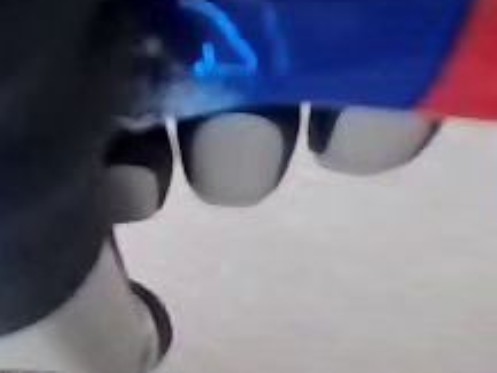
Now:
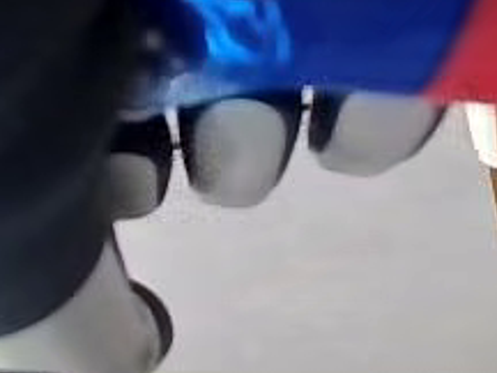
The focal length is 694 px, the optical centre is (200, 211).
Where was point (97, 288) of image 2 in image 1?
on the gripper
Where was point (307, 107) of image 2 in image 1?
on the gripper
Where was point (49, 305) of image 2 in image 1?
on the gripper
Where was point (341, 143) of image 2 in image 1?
on the gripper
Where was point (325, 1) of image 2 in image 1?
on the gripper
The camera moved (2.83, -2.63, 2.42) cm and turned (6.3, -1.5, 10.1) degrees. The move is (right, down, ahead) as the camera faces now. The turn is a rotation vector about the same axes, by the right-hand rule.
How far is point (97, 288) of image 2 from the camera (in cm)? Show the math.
Same point in image 1: it moves with the camera, so can't triangulate
Depth ≈ 9.9 cm
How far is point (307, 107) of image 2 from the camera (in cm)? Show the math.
Same point in image 1: it moves with the camera, so can't triangulate
Depth ≈ 12.5 cm
